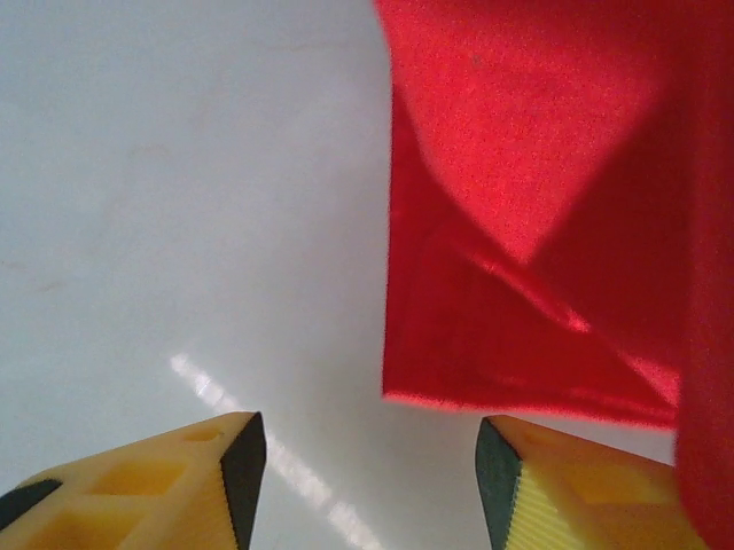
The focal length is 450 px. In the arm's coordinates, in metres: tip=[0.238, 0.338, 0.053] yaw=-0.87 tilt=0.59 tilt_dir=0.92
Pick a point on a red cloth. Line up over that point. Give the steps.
Red cloth: at (625, 251)
Going straight down, the gripper lands at: (389, 404)
Error right in the image ≈ 0.065 m
Error up in the image ≈ 0.042 m
Image right, in the arm's axes = (cos(yaw), sin(yaw)) = (cos(-0.87), sin(-0.87)) = (0.645, -0.764)
Image up, in the arm's axes = (-sin(yaw), cos(yaw)) = (0.764, 0.645)
Move = error right · image right + error up · image up = 0.065 · (0.645, -0.764) + 0.042 · (0.764, 0.645) = (0.074, -0.023) m
Target = tip + move = (0.238, 0.338) + (0.074, -0.023) = (0.312, 0.315) m
Length of the move = √(0.074² + (-0.023)²) = 0.077 m
Lined up already (within 0.02 m)? 0.077 ≥ 0.02, so no
